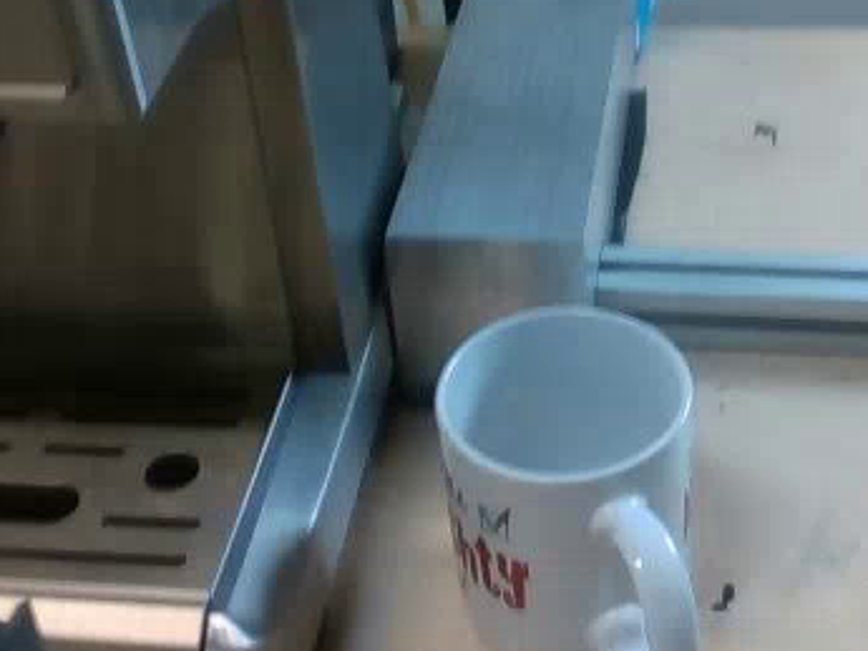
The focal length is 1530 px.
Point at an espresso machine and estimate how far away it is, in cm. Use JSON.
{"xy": [16, 157], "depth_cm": 52.6}
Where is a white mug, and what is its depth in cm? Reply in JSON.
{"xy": [569, 400], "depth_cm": 53.1}
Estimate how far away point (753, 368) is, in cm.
62.7
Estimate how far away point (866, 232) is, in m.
0.69
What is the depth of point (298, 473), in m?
0.52
